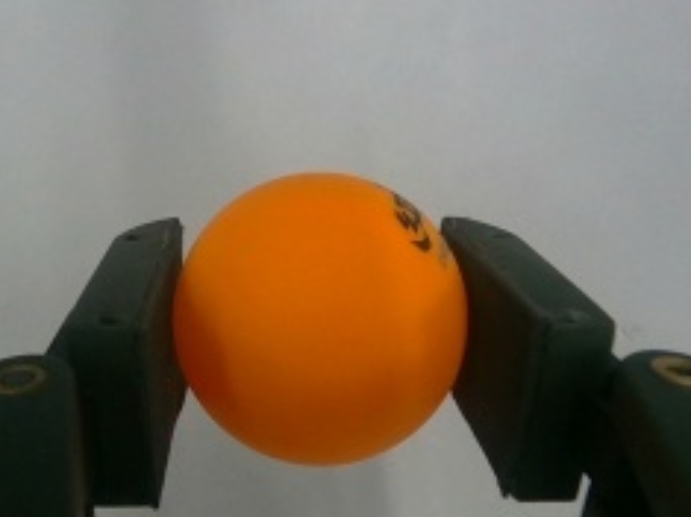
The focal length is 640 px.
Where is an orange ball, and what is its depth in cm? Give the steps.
Location: (321, 298)
Edges: (174, 318), (466, 318)
Apparent size = 466 - 174 = 292 px
Actual size ~ 4.0 cm
Depth = focal length * actual size / apparent size = 640 * 4.0 / 292 = 8.8 cm
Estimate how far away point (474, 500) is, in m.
0.15
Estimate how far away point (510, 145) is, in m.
0.16
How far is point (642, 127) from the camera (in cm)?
16.2
